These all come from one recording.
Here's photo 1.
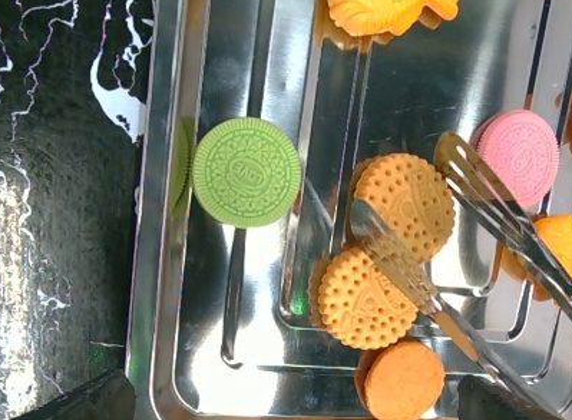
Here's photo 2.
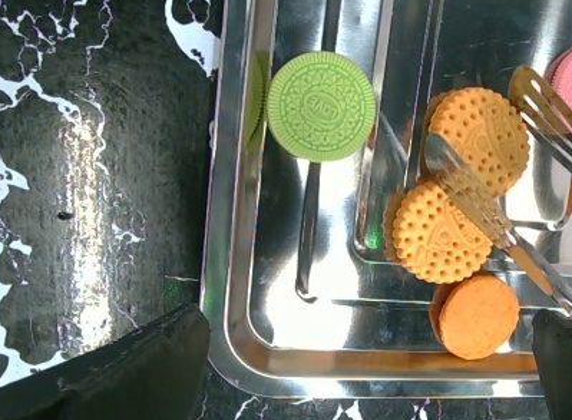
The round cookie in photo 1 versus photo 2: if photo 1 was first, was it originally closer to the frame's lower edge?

yes

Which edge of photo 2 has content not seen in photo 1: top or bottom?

bottom

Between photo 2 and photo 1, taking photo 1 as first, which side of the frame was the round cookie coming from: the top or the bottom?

the bottom

